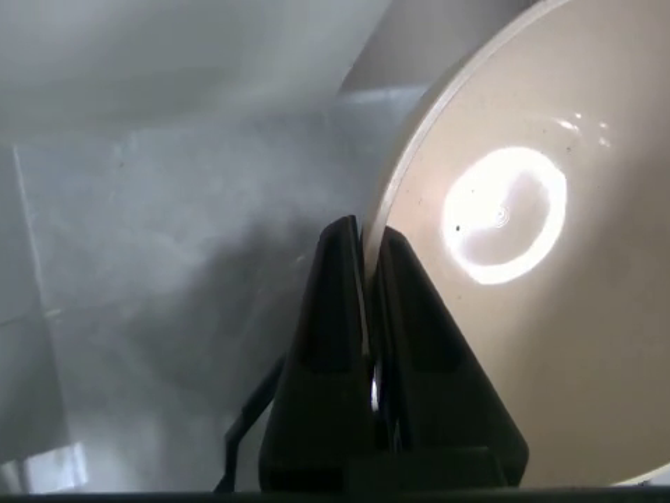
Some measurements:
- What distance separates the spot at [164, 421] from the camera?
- That's 67.1 centimetres.
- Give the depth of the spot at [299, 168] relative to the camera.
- The camera is 68.4 centimetres from the spot at [299, 168].
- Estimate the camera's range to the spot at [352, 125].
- 69.1 centimetres or so.
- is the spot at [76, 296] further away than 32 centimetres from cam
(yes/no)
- Yes
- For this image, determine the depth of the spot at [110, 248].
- Looks like 63.3 centimetres.
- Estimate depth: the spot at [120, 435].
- Its depth is about 65.9 centimetres.
